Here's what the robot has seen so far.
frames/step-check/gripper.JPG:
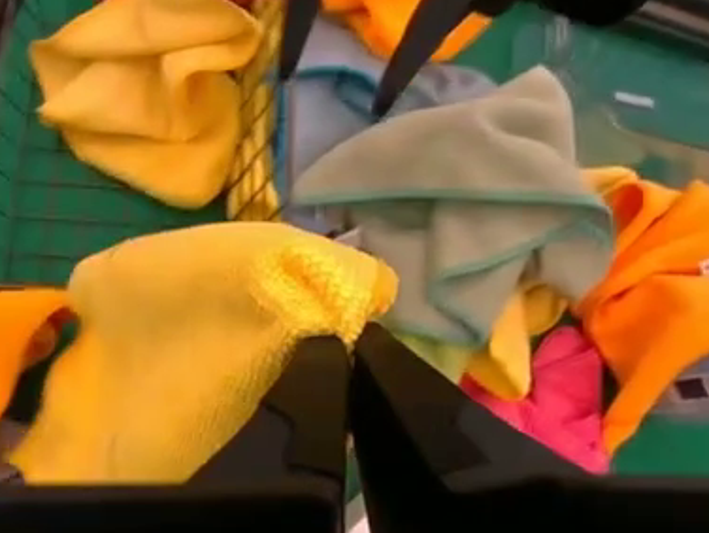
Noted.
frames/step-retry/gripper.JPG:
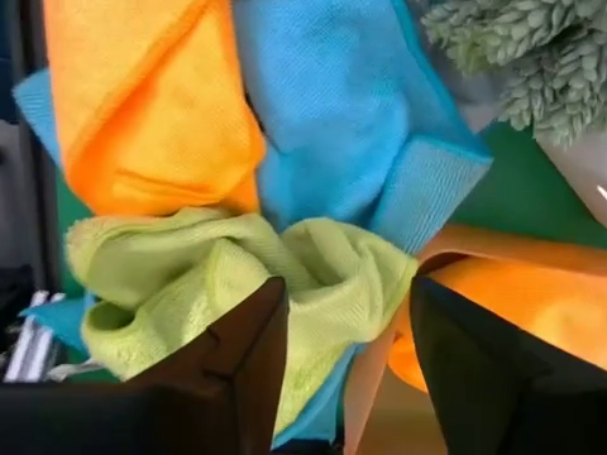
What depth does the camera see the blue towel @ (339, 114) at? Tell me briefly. Roughly 0.202 m.
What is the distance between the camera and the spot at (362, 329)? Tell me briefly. That's 0.216 m.
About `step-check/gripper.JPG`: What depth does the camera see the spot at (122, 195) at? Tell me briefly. The camera is 0.455 m from the spot at (122, 195).
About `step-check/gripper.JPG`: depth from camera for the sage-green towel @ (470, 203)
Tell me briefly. It's 0.421 m away.
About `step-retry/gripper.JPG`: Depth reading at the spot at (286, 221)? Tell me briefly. Looks like 0.234 m.
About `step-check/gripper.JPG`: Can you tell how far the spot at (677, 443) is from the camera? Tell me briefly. It's roughly 0.516 m from the lens.
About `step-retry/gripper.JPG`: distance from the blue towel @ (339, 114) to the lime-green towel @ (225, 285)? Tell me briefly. Around 0.103 m.
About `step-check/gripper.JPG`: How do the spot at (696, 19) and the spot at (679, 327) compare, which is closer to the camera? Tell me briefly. The spot at (679, 327), it seems.
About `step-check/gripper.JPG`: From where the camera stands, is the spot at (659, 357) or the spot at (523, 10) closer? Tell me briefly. The spot at (659, 357), it seems.
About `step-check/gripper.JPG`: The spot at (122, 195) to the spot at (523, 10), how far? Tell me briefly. 0.412 m
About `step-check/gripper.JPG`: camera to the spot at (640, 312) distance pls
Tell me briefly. It's about 0.485 m away.
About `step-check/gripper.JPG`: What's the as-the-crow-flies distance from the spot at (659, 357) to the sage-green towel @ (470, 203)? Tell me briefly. Around 0.176 m, point to point.
